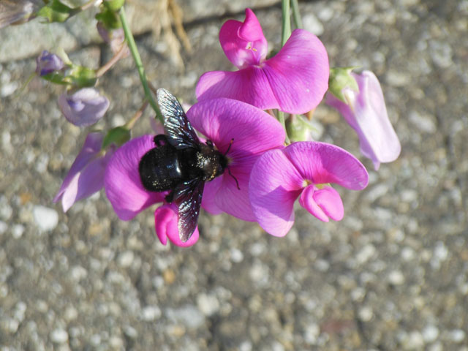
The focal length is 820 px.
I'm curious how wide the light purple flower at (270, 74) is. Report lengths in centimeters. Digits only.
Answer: 3.0
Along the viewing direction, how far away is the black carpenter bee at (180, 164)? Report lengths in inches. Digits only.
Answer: 7.8
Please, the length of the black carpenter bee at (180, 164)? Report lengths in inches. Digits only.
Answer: 1.4
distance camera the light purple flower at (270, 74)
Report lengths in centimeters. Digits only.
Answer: 19.8
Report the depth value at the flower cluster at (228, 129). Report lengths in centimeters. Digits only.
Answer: 19.6
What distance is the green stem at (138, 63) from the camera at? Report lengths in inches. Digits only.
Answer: 8.3
